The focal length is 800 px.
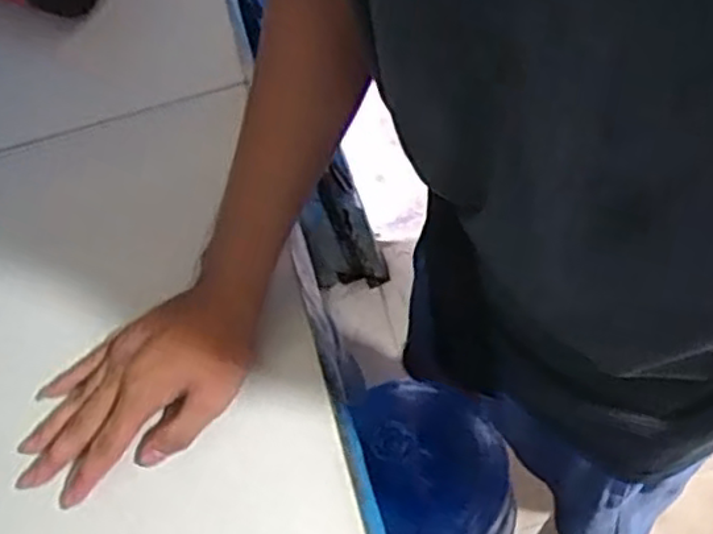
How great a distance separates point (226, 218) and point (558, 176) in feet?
0.84

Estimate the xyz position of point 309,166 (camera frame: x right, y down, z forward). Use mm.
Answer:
(-25, -60, 518)

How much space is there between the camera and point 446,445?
967 millimetres

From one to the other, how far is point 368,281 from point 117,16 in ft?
2.57

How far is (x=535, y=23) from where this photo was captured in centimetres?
29.6

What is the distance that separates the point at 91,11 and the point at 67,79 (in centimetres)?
6.6

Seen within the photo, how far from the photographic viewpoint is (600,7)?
25.3cm

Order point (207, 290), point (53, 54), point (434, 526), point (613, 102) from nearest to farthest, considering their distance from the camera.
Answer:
point (613, 102), point (207, 290), point (53, 54), point (434, 526)

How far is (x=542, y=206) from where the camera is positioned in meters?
0.35

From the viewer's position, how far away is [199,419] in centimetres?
52.8

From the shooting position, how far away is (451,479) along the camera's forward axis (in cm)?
94.2

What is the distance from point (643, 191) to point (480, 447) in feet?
2.38

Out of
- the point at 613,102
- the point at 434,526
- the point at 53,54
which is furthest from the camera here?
the point at 434,526

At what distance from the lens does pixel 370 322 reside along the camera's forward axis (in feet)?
4.83

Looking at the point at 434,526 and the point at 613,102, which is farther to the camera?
the point at 434,526

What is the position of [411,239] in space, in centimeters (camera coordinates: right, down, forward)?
(11.3, -5.0, 156.4)

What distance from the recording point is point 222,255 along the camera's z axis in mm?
535

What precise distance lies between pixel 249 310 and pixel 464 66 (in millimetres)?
249

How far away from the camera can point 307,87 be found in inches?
19.38

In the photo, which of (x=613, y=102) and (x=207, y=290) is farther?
(x=207, y=290)

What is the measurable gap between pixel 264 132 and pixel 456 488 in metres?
0.58

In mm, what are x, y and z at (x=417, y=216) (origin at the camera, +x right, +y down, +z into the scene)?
(124, -94, 1579)
